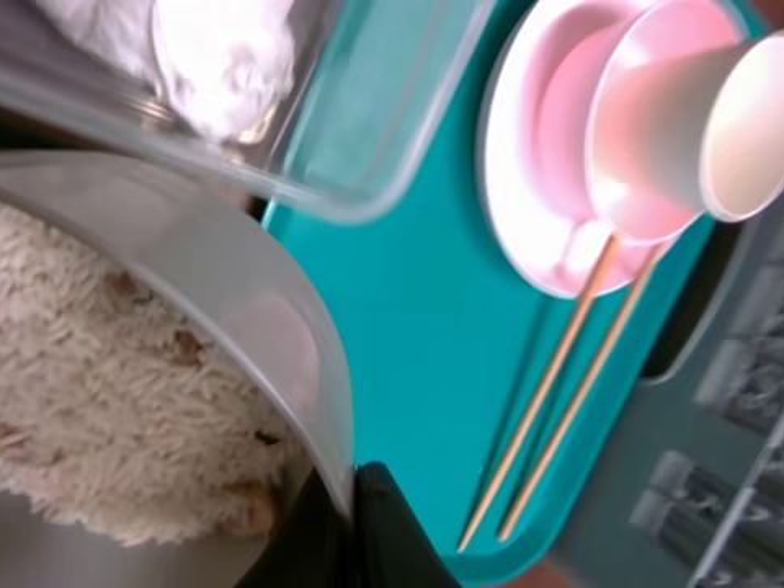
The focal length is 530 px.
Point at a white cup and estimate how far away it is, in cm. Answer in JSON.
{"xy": [706, 123], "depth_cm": 21.3}
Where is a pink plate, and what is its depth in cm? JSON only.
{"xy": [551, 239], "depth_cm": 31.3}
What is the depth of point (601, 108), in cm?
25.8
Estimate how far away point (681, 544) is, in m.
0.343
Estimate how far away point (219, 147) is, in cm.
20.5
